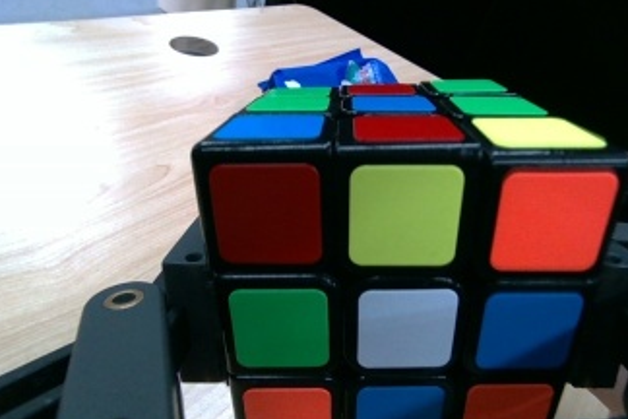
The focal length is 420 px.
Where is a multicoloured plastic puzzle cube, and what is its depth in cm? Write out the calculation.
Pixel: (409, 200)
Opposite edges: (214, 273), (603, 251)
Apparent size = sqrt((603 - 214)**2 + (273 - 251)**2) = 390 px
Actual size ~ 6.0 cm
Depth = focal length * actual size / apparent size = 420 * 6.0 / 390 = 6.5 cm
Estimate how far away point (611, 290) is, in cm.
7.2
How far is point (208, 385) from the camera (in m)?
0.189
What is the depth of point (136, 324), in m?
0.065
